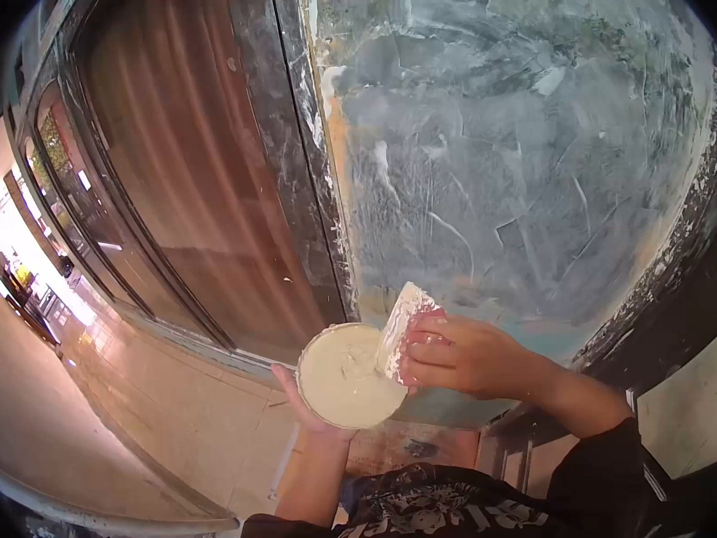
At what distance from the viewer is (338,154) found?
352 millimetres

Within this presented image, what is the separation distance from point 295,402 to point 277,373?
4.7 centimetres

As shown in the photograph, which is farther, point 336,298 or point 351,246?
point 336,298

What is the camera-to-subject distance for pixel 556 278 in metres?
0.389

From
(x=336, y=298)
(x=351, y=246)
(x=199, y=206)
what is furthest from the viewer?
(x=199, y=206)

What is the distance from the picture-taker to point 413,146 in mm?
315

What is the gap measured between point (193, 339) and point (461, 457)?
1590mm

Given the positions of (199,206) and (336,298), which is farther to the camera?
(199,206)

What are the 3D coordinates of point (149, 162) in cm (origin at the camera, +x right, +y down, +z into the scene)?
(-70.8, -36.5, 68.5)

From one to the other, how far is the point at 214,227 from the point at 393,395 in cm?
88.2

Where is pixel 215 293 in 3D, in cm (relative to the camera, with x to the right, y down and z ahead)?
(-67.9, 11.3, 117.9)

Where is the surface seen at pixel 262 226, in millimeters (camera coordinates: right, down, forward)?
(-331, -147, 908)

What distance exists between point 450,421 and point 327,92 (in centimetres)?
149.1

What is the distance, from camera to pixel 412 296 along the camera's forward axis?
0.344 metres

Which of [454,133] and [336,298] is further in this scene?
[336,298]

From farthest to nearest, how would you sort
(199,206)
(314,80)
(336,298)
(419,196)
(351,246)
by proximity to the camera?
(199,206)
(336,298)
(351,246)
(419,196)
(314,80)

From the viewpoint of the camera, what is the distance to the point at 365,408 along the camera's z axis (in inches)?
12.68

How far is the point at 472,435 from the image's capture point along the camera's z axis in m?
1.163

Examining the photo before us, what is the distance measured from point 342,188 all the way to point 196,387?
179.6 centimetres

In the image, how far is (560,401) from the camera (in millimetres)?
226

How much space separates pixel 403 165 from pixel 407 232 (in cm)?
11.5

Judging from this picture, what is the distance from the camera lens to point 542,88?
8.02 inches

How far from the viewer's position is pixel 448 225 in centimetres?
38.8
